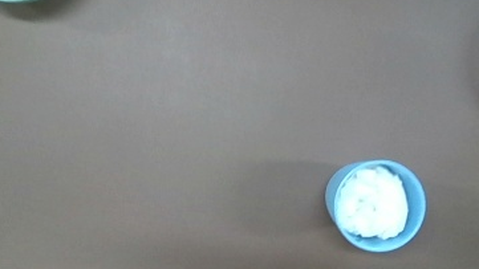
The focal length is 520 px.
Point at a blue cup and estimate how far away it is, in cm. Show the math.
Position in the image: (414, 190)
Edge pixels: (327, 205), (425, 205)
Span in pixels = 425 - 327 = 98 px
True span ≈ 9.2 cm
Depth = focal length × true span / span in pixels = 520 × 9.2 / 98 = 48.8 cm
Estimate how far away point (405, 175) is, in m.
0.50
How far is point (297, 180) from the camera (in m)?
0.55
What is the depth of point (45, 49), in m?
0.54
